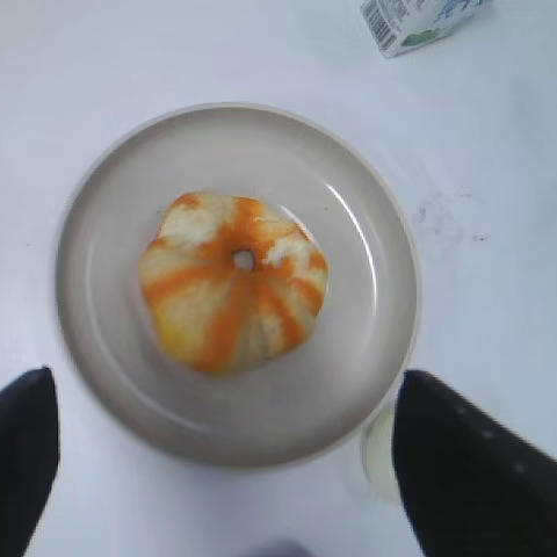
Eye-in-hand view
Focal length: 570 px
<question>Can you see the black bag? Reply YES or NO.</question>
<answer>NO.</answer>
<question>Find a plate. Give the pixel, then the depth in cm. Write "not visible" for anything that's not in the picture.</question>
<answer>(376, 337), 34.4 centimetres</answer>
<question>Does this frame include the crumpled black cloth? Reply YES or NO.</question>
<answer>NO.</answer>
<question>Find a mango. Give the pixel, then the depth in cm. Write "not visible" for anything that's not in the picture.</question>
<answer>not visible</answer>
